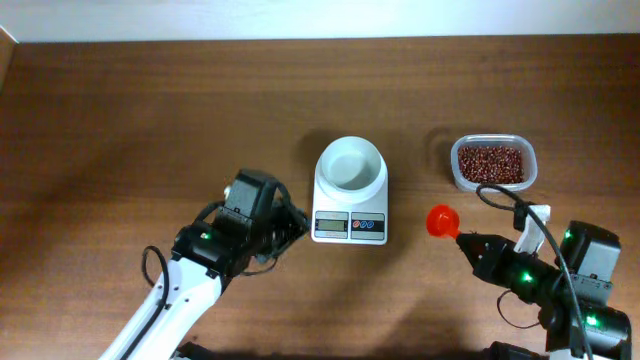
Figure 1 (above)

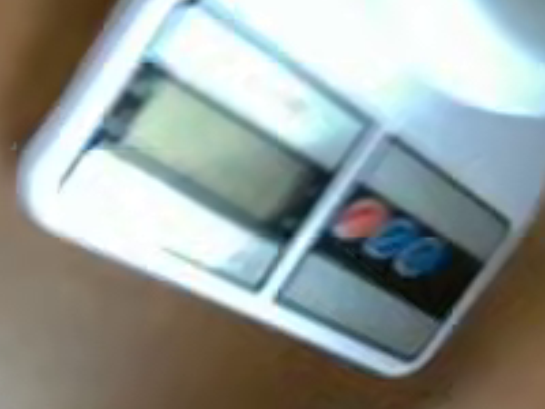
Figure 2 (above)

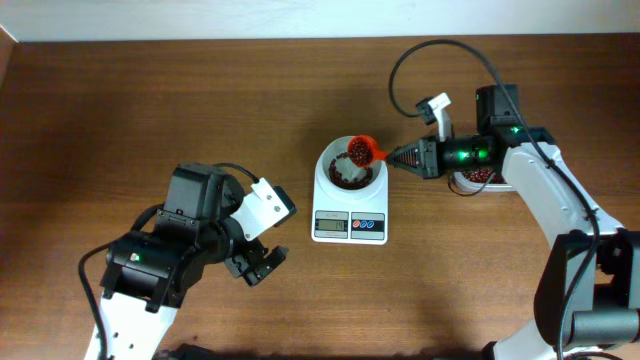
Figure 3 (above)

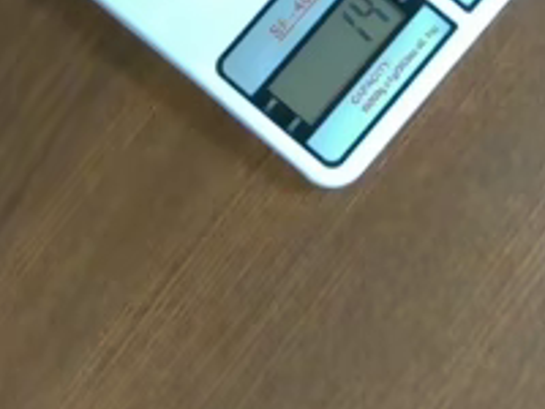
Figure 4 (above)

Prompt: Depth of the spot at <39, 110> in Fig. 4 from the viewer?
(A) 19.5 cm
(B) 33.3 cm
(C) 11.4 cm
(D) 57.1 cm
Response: B

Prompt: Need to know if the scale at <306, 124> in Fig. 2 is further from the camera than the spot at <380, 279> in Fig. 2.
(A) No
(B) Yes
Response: A

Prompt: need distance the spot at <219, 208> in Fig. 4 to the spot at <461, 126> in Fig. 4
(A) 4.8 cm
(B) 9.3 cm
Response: B

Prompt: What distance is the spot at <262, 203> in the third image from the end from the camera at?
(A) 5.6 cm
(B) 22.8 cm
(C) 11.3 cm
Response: B

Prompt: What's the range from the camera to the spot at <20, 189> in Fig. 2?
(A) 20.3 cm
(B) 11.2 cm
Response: A

